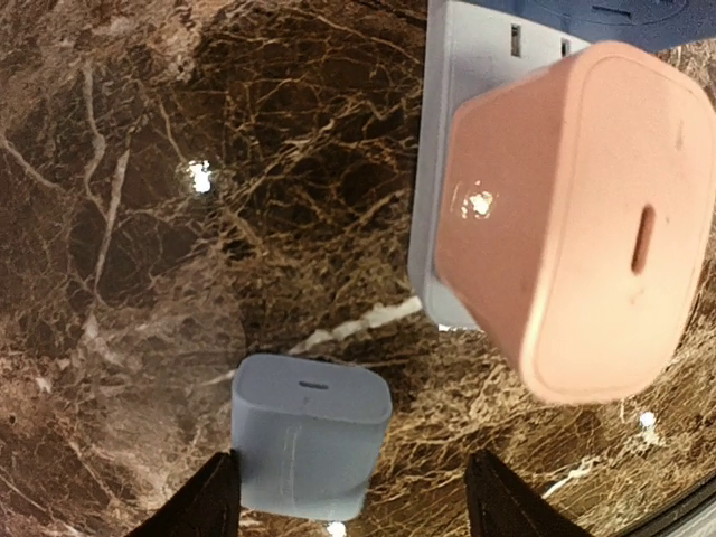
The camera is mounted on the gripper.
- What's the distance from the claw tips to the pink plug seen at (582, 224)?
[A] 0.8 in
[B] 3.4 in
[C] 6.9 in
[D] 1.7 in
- [B]
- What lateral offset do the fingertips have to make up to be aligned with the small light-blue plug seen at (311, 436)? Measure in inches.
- left by 0.5 in
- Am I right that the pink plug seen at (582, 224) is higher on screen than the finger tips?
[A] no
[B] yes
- [B]
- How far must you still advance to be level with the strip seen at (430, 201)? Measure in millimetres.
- 15 mm
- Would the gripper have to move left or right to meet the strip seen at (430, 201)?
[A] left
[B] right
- [B]
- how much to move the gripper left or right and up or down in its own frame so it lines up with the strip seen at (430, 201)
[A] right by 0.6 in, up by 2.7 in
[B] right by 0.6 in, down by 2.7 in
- [A]
